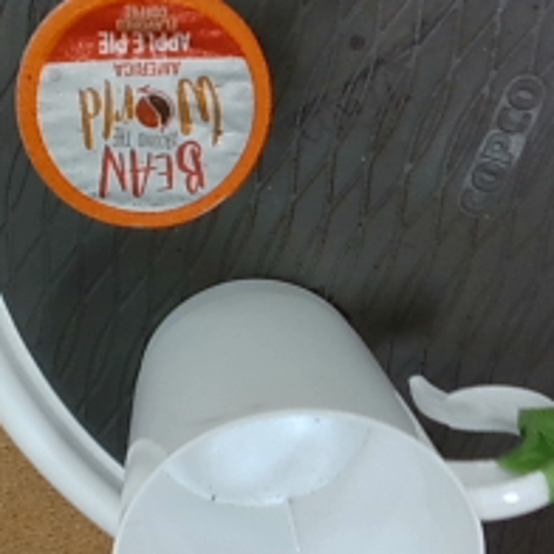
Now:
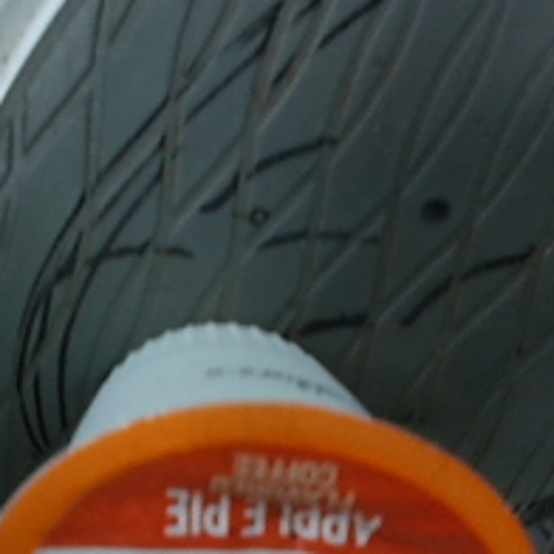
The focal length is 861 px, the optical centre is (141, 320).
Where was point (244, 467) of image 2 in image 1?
[128, 13]
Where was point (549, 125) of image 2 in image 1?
out of view
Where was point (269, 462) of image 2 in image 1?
[138, 8]
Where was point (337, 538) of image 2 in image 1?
[175, 48]
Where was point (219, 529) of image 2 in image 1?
[123, 50]
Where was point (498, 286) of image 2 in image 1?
out of view
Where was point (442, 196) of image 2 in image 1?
out of view
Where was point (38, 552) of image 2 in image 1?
[45, 65]
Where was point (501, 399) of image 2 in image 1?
[297, 33]
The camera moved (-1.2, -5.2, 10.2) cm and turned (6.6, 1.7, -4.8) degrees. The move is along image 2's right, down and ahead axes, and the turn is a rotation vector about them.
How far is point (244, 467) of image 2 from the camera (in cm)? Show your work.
Match in image 1: (128, 13)
Lens distortion: small
Without the rotation = (128, 13) rotated by (-6.6, -1.7, 4.8) degrees = (124, 120)
Shift in y = 120 - 467 = -347 px
Pixels from centre = 120 - 320 = -200 px
Depth = (focal length · move down - pixels from centre · move ahead) / shift = (861 · (-5.2) - (-200) · 10.2) / (-347) = (-4477.2 - (-2040)) / (-347) = -2437.2 / (-347) = 7.0 cm
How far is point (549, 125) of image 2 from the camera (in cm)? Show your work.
Match in image 1: out of view, so can't triangulate
Estimated depth ≈ 10.4 cm
